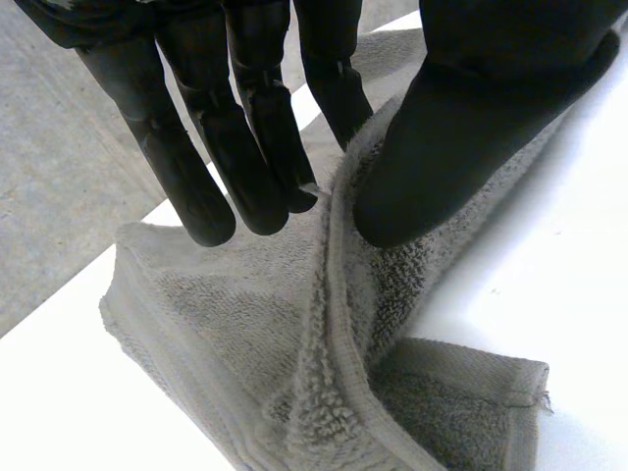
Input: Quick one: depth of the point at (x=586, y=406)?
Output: 21.8 cm
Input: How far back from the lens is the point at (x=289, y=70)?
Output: 81.5 cm
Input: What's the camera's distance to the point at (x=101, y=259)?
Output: 57.9 cm
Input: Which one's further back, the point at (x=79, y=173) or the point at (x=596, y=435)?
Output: The point at (x=79, y=173)
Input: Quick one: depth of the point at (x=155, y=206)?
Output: 65.4 cm
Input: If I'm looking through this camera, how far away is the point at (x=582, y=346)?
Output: 24.4 cm
